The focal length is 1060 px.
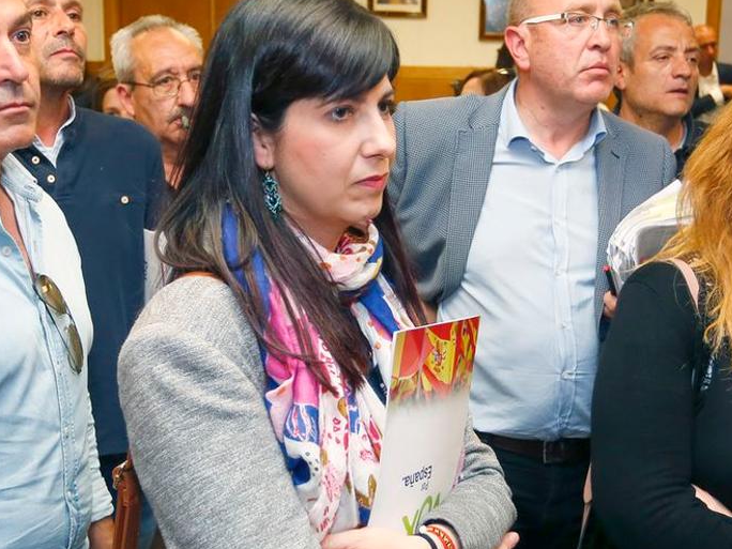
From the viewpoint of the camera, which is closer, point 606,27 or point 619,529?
point 619,529

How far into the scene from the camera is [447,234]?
2454mm

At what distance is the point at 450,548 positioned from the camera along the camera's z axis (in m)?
1.29

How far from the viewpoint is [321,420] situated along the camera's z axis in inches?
48.9

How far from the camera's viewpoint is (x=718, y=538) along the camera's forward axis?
156cm

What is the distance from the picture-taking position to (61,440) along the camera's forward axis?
1.59 meters

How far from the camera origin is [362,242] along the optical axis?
1427mm

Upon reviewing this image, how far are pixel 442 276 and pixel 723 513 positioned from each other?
1.00 metres

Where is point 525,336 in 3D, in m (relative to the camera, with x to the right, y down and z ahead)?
(0.36, 0.14, 2.39)

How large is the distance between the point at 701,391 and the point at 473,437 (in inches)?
15.1

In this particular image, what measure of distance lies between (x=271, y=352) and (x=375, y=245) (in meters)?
0.26

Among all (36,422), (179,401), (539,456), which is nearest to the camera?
(179,401)

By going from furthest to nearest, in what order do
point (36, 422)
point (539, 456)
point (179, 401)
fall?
point (539, 456)
point (36, 422)
point (179, 401)

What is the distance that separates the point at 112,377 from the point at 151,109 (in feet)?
4.31

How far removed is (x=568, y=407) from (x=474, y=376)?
0.23 meters

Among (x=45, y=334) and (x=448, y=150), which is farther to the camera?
(x=448, y=150)

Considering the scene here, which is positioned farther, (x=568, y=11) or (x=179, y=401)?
(x=568, y=11)

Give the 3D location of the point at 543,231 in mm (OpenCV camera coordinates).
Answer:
(412, -99, 2461)

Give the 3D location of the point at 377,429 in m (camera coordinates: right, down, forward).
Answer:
(0.01, 0.19, 1.30)

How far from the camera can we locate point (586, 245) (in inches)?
96.7

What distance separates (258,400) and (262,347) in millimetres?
77

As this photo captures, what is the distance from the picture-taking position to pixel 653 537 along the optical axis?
1.59 m

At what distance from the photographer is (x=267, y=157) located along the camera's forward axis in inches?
52.1
